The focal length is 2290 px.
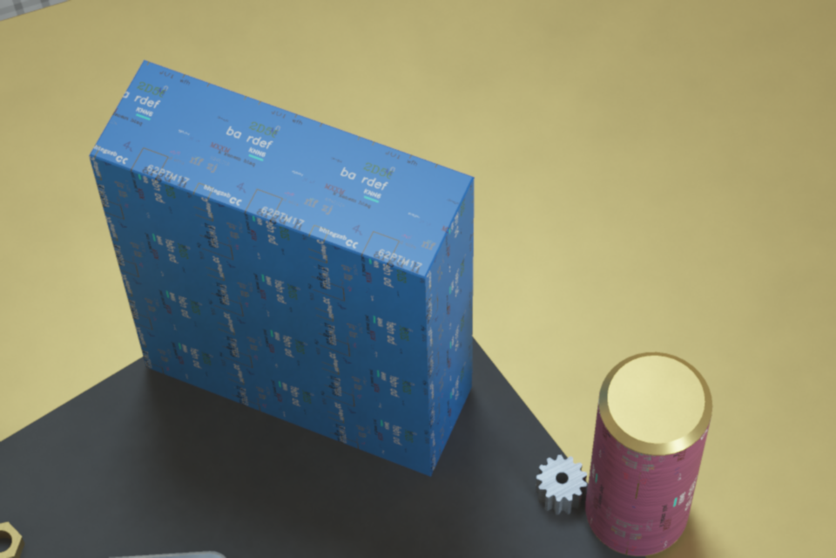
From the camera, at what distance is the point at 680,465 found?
1.07m

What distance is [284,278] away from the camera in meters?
1.06

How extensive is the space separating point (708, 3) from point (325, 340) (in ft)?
1.21

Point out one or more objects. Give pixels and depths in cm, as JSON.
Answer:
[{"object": "box", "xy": [292, 263], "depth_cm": 104.5}, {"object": "can", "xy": [647, 452], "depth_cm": 105.6}]

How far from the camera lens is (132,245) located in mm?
1100

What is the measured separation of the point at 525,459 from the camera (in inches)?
47.15

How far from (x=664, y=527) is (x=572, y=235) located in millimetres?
195

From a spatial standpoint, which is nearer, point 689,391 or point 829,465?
point 689,391

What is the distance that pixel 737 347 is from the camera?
122.7cm

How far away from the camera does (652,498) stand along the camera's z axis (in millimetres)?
1100

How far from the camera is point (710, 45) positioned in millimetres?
1320

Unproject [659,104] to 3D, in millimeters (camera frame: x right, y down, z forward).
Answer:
(137, -99, 1301)

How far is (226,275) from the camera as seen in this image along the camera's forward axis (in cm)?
108.5

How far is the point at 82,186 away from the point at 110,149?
0.817ft

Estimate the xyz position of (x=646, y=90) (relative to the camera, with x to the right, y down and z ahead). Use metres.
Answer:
(0.130, -0.107, 1.306)

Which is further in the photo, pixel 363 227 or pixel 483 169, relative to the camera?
pixel 483 169

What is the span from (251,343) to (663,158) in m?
0.28

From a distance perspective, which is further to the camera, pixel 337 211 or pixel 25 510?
pixel 25 510
